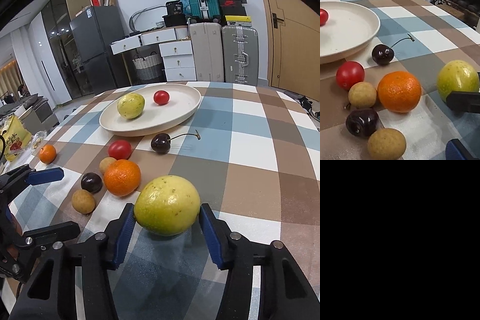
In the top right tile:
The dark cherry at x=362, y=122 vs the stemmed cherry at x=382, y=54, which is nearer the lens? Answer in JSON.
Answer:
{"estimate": "dark cherry"}
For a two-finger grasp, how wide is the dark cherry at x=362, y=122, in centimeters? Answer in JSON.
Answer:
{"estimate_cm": 3.2}
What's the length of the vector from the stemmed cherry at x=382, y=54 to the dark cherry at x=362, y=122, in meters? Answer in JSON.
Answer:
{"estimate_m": 0.121}
